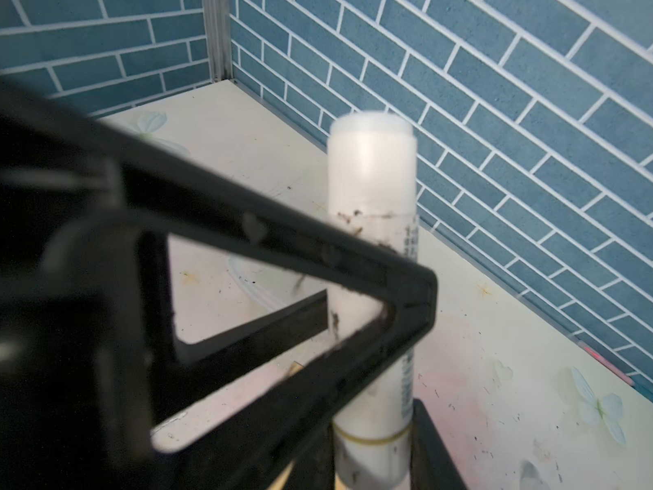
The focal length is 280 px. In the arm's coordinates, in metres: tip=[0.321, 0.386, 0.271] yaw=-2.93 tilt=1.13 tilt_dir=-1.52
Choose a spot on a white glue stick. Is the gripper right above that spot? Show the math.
White glue stick: at (371, 147)
Where the gripper would land: (365, 414)
Gap right in the image: about -0.021 m, ignoring height (the point only appears right of the landing spot because of the viewpoint)
Gap up in the image: about 0.040 m
Image right, in the arm's axes = (cos(yaw), sin(yaw)) = (cos(-2.93), sin(-2.93)) = (-0.978, -0.210)
Image up, in the arm's axes = (-sin(yaw), cos(yaw)) = (0.210, -0.978)
Move = gap right * image right + gap up * image up = -0.021 * (-0.978, -0.210) + 0.040 * (0.210, -0.978) = (0.029, -0.035) m
Goal = tip + move = (0.321, 0.386) + (0.029, -0.035) = (0.350, 0.351) m
Length of the move = sqrt(0.029^2 + (-0.035)^2) = 0.045 m
Lined up (within 0.02 m)? 0.045 >= 0.02, so no
